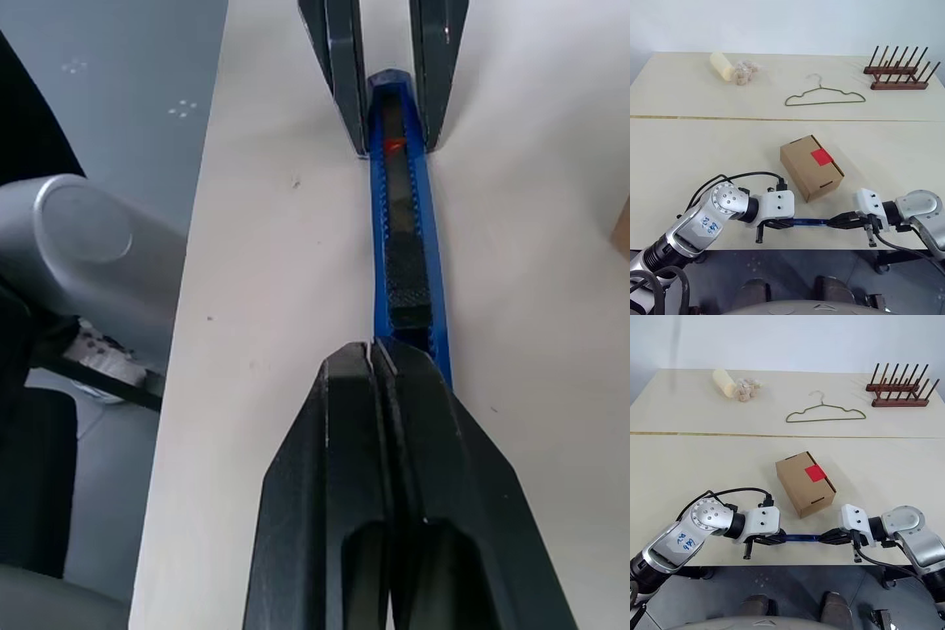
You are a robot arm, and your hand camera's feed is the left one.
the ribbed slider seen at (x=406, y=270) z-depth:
11 cm
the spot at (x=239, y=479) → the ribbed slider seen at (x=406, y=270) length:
6 cm
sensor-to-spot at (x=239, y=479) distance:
11 cm
